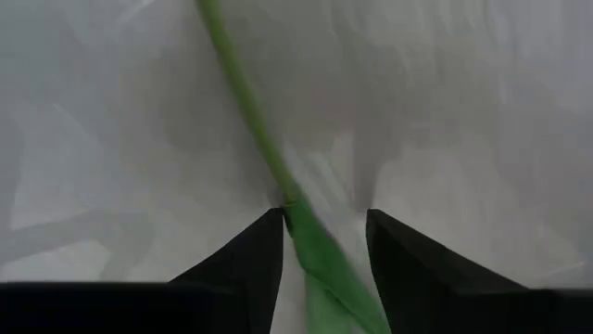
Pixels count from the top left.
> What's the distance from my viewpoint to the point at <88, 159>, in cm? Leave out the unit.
10.2
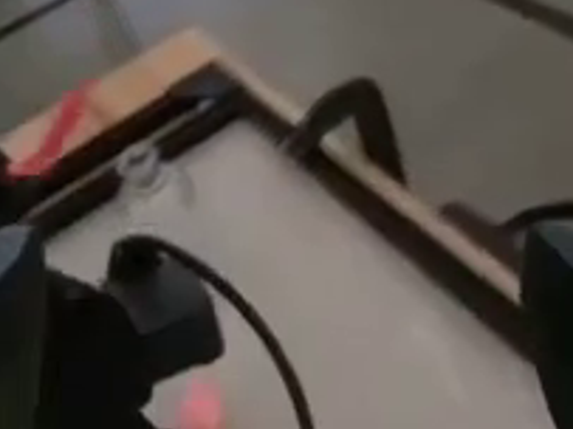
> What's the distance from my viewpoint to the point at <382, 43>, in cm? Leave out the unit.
222.1
